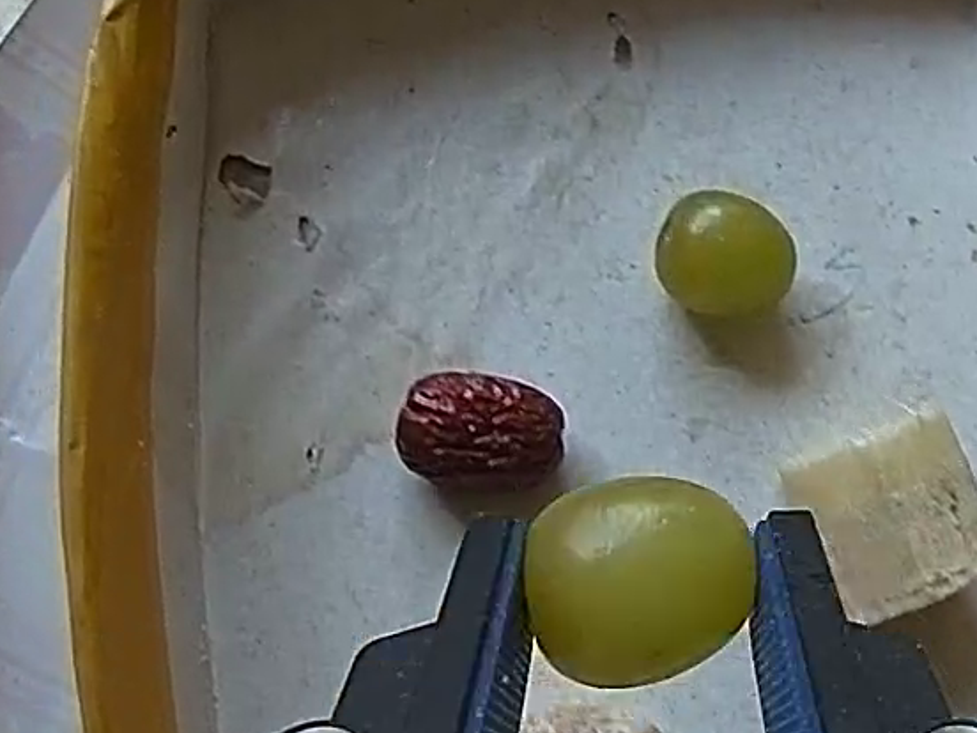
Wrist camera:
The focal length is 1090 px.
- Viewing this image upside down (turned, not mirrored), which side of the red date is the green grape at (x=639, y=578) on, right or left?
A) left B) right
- A)
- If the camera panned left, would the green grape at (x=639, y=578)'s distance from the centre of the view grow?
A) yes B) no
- A)
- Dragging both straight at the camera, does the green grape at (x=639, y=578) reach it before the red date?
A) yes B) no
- A)
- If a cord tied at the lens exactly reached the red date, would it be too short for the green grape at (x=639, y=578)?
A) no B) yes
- A)
